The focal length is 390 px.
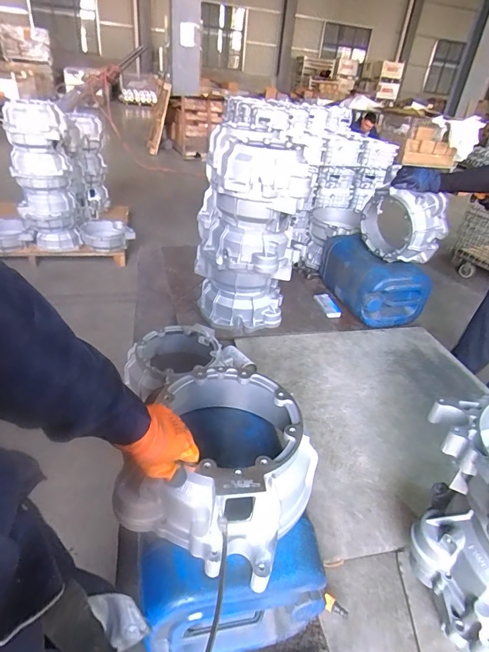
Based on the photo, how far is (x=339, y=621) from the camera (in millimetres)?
675

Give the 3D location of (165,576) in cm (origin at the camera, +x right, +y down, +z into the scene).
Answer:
(-10.9, 34.3, 53.2)

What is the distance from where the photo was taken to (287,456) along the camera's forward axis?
0.572 metres

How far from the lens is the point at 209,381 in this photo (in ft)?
2.480

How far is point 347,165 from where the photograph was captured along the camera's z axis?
2469 mm

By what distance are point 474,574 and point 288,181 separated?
102.4 cm

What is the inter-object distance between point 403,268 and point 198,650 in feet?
4.322

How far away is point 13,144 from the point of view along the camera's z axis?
2.025m

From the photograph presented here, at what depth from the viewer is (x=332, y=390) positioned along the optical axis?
1167mm

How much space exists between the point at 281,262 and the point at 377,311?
1.387 ft

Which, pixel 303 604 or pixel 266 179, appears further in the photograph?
pixel 266 179

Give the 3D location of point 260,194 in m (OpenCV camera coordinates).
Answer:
(0.048, -0.394, 1.167)

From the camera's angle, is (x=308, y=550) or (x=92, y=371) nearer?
(x=92, y=371)

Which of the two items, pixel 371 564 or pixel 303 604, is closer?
pixel 303 604

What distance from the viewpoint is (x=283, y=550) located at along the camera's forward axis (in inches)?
22.31

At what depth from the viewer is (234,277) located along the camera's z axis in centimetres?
129.7

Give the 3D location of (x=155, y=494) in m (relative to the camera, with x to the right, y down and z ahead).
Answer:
(-0.126, 0.241, 0.555)

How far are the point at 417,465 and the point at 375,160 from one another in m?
2.050

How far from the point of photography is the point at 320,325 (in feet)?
4.809

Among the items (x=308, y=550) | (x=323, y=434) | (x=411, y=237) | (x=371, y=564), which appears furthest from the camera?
(x=411, y=237)

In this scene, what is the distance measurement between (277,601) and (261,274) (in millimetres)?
925

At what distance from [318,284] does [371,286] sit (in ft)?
1.177

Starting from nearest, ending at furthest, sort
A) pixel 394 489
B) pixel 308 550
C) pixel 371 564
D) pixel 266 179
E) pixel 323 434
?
pixel 308 550
pixel 371 564
pixel 394 489
pixel 323 434
pixel 266 179
